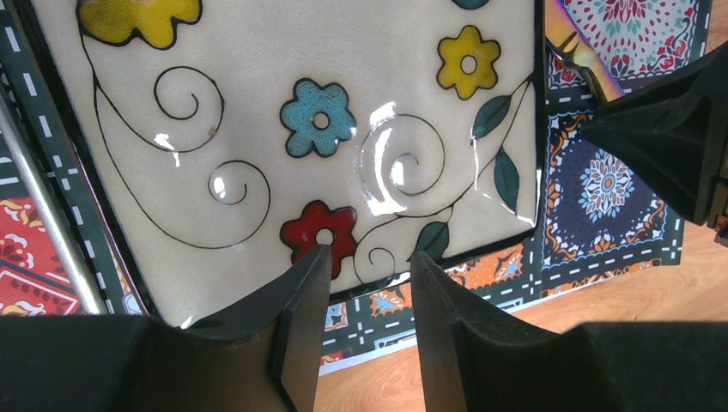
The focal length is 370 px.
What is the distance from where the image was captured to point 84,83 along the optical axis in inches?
5.44

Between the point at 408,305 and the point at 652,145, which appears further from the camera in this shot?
the point at 408,305

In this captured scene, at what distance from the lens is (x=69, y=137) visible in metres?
0.140

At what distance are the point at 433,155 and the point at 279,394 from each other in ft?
0.481

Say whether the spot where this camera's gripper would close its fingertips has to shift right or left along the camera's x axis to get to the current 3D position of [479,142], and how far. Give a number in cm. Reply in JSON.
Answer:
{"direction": "right", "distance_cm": 5.9}

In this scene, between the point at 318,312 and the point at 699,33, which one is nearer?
the point at 318,312

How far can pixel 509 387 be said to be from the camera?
50 mm

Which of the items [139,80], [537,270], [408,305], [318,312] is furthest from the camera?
[537,270]

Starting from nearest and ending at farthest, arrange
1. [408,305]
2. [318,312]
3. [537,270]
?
[318,312] < [408,305] < [537,270]

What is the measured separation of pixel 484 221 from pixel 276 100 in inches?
4.98

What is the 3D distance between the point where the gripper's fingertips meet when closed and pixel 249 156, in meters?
0.071

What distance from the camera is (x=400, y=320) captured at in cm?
22.4

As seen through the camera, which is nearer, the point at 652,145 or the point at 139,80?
the point at 139,80

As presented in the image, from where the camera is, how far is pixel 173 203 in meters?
0.161

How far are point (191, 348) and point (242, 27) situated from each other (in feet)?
0.484

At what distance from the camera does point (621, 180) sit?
248 millimetres

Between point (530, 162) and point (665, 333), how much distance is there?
18.3cm

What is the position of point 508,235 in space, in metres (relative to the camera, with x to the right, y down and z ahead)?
(0.079, 0.015, 0.211)

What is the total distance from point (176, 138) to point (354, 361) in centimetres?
15.6

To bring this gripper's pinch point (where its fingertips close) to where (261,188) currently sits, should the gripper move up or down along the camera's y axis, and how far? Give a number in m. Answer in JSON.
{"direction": "up", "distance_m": 0.028}

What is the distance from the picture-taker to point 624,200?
0.832 ft

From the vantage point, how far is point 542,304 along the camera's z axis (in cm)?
26.2

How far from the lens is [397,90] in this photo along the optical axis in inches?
7.03

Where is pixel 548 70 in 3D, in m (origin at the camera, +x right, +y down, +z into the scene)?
(0.101, -0.079, 0.210)

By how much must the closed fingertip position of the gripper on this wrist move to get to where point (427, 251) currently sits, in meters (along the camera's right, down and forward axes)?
(0.031, 0.004, 0.049)

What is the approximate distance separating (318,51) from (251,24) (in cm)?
2.9

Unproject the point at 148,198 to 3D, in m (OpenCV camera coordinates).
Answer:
(-0.094, -0.005, 0.156)
